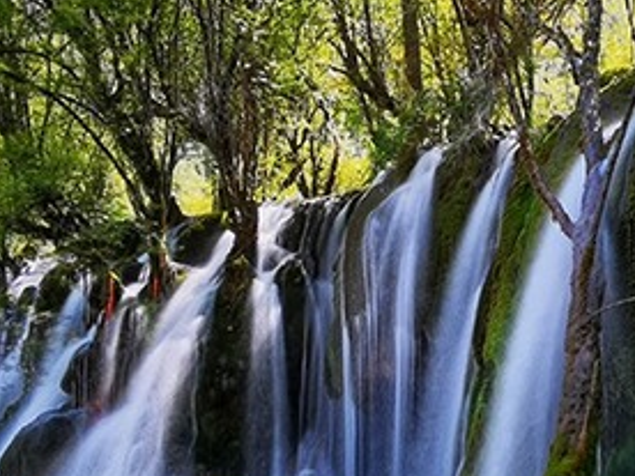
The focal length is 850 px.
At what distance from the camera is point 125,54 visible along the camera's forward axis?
1169 centimetres

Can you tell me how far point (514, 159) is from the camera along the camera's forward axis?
761 centimetres

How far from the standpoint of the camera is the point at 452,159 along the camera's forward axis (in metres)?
8.92

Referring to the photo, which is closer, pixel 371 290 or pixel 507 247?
pixel 507 247

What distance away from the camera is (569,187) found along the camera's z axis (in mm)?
5969

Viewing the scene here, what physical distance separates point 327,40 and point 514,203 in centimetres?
1061

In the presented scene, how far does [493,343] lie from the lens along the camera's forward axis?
5.77m

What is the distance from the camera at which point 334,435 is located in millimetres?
9327

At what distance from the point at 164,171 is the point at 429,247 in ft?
18.6

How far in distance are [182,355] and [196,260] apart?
4.77 meters

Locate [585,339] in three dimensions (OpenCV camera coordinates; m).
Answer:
(1.19, 0.45, 3.64)

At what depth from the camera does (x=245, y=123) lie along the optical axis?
10.9 m

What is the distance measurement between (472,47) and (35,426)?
7.91 metres

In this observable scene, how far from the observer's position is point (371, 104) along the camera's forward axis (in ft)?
57.9

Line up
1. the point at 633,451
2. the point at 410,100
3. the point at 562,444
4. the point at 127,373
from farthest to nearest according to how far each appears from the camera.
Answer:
the point at 410,100
the point at 127,373
the point at 633,451
the point at 562,444

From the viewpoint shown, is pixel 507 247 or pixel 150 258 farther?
pixel 150 258

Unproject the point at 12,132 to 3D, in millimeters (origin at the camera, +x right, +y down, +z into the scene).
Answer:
(-5578, -1925, 16938)

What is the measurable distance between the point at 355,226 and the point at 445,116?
96.1 inches

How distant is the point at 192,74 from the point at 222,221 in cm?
345

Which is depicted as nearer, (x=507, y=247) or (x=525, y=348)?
(x=525, y=348)

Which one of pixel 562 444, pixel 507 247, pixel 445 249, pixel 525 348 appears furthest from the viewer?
pixel 445 249

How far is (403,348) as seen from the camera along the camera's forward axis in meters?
8.52

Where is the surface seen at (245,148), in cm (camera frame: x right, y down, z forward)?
(-85, -109, 1081)
